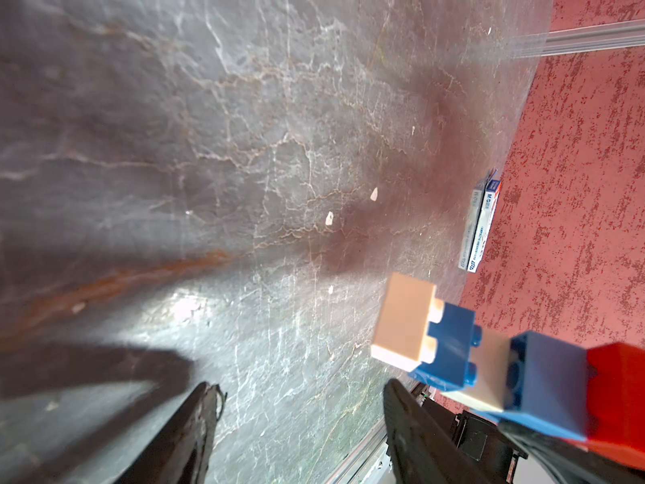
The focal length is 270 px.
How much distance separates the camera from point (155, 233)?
2.89 inches

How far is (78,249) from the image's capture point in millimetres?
60

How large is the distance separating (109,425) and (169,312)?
0.035m

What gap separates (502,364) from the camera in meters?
0.131

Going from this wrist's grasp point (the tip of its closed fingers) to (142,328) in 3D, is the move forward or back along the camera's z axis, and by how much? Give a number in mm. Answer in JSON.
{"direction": "back", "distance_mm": 18}

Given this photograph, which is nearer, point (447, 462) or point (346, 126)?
point (447, 462)

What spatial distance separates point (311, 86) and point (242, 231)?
61 mm

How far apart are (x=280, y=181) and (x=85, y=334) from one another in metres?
0.077

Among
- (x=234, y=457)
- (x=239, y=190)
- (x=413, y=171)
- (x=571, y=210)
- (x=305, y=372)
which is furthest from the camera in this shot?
(x=571, y=210)

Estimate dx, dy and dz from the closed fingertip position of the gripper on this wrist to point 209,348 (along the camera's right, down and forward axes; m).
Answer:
(-0.035, -0.012, 0.005)

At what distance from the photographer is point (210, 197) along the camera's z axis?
8.5cm

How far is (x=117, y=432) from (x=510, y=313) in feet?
2.688

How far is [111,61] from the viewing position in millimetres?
56

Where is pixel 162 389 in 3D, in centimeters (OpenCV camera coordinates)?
(-5.5, 4.7, 8.8)

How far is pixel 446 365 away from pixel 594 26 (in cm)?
88.7

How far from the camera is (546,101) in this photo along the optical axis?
0.697 meters

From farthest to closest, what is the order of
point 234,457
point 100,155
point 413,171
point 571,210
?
point 571,210, point 413,171, point 234,457, point 100,155

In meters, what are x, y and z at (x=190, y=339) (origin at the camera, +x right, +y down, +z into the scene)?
(-0.047, 0.032, 0.092)

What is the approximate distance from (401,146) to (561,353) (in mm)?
134

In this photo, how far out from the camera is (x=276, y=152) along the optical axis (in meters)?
0.102

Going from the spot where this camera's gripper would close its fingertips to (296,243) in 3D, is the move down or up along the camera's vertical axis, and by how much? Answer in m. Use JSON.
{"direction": "up", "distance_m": 0.049}

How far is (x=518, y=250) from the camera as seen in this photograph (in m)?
0.707

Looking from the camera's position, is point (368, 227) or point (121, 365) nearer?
point (121, 365)

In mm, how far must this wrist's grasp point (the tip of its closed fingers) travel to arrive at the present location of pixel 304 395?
89

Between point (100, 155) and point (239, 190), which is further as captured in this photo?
point (239, 190)

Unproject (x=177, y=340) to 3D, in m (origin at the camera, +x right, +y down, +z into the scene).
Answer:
(-0.049, 0.031, 0.088)

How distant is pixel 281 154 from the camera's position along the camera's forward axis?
0.105 m
